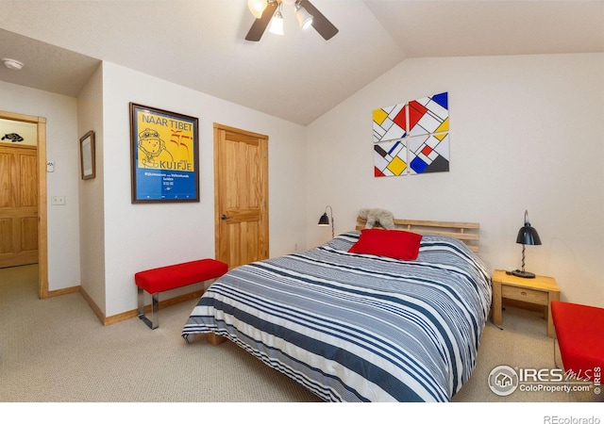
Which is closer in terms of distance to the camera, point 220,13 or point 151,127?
point 220,13

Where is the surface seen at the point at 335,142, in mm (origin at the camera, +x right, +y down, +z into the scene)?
(522, -1081, 4047)

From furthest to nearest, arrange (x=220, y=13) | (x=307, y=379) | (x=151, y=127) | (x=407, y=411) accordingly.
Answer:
(x=151, y=127) > (x=220, y=13) > (x=307, y=379) > (x=407, y=411)

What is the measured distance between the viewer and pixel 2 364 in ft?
6.05

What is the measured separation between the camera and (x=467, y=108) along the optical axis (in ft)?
9.52

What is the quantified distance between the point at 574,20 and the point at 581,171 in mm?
1254

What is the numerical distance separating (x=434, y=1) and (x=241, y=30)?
5.44ft

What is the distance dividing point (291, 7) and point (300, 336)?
256 centimetres

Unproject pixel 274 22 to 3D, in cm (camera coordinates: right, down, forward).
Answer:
(-20, -136, 186)

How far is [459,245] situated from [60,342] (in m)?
3.68

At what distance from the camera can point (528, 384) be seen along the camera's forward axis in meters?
1.67

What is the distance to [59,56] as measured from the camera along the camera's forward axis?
7.47 feet

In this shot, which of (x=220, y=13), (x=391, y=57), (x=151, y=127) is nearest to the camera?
(x=220, y=13)

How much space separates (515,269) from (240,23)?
3.59m

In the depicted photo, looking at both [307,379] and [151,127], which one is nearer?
[307,379]

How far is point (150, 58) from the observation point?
2461 mm

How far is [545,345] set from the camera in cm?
206

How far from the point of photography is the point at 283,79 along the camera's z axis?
3158 millimetres

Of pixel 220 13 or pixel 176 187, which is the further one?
pixel 176 187

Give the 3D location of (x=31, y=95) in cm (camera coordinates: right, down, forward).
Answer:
(-304, -131, 292)

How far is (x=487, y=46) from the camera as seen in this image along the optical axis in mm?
2570

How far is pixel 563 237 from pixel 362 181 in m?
2.16

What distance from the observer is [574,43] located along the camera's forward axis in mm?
2217
